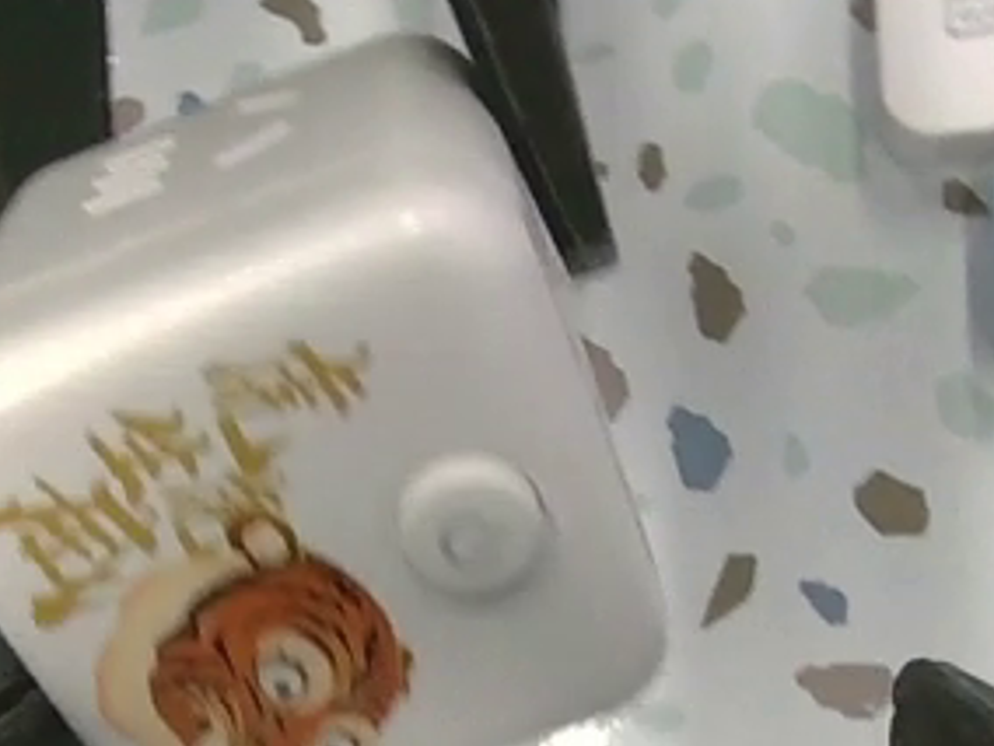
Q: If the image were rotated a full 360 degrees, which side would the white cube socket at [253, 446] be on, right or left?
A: Left
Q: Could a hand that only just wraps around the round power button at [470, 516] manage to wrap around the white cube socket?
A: No
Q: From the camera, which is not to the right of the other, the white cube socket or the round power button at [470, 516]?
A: The white cube socket
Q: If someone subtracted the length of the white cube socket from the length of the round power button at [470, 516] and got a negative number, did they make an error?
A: No
